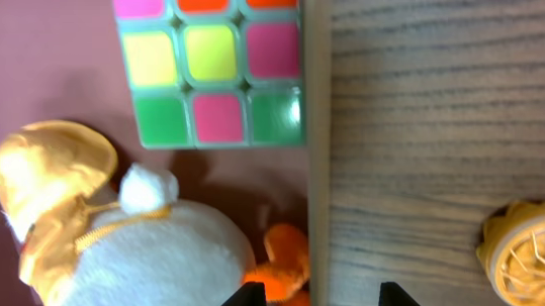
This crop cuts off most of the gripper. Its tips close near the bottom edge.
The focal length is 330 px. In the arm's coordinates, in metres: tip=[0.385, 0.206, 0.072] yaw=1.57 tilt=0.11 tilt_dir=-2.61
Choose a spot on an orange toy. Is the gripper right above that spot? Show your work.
Orange toy: pixel (283, 273)
Going straight down, the gripper lands at: (324, 202)
Error right in the picture ≈ -0.017 m
Error up in the picture ≈ -0.023 m
Picture right, in the arm's axes = (cos(yaw), sin(yaw)) = (cos(1.57), sin(1.57)) = (0.001, 1.000)
Picture up, in the arm's axes = (-sin(yaw), cos(yaw)) = (-1.000, 0.001)
Move = error right · picture right + error up · picture up = -0.017 · (0.001, 1.000) + (-0.023) · (-1.000, 0.001) = (0.023, -0.017) m
Target = tip + move = (0.385, 0.206) + (0.023, -0.017) = (0.408, 0.189) m
Length of the move = √(0.023² + (-0.017)²) = 0.029 m
Lined up (within 0.02 m)? 0.029 ≥ 0.02, so no
